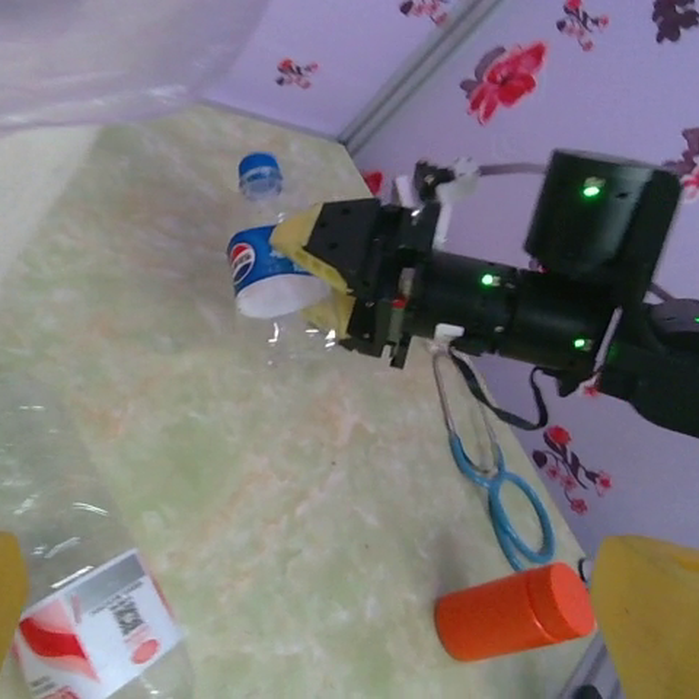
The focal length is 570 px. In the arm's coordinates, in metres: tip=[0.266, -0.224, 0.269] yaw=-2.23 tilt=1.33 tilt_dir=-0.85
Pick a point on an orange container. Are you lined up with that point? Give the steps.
Orange container: pixel (538, 607)
Spot straight below the gripper: left of the picture
Offset right in the picture ≈ 0.330 m
Offset up in the picture ≈ 0.103 m
Picture right, in the arm's axes = (cos(yaw), sin(yaw)) = (cos(-2.23), sin(-2.23)) = (-0.612, -0.790)
Picture up, in the arm's axes = (-sin(yaw), cos(yaw)) = (0.790, -0.612)
Move = offset right × picture right + offset up × picture up = 0.330 × (-0.612, -0.790) + 0.103 × (0.790, -0.612) = (-0.121, -0.324) m
Goal = tip + move = (0.266, -0.224) + (-0.121, -0.324) = (0.145, -0.548) m
Length of the move = √((-0.121)² + (-0.324)²) = 0.346 m
Lined up (within 0.02 m)? 0.346 ≥ 0.02, so no
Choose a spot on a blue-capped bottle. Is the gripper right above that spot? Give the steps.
Blue-capped bottle: pixel (275, 287)
Spot straight below the gripper: left of the picture
Offset right in the picture ≈ 0.069 m
Offset up in the picture ≈ 0.226 m
Picture right, in the arm's axes = (cos(yaw), sin(yaw)) = (cos(-2.23), sin(-2.23)) = (-0.612, -0.790)
Picture up, in the arm's axes = (-sin(yaw), cos(yaw)) = (0.790, -0.612)
Move = offset right × picture right + offset up × picture up = 0.069 × (-0.612, -0.790) + 0.226 × (0.790, -0.612) = (0.136, -0.193) m
Goal = tip + move = (0.266, -0.224) + (0.136, -0.193) = (0.402, -0.417) m
Length of the move = √(0.136² + (-0.193)²) = 0.236 m
Lined up (within 0.02 m)? 0.236 ≥ 0.02, so no
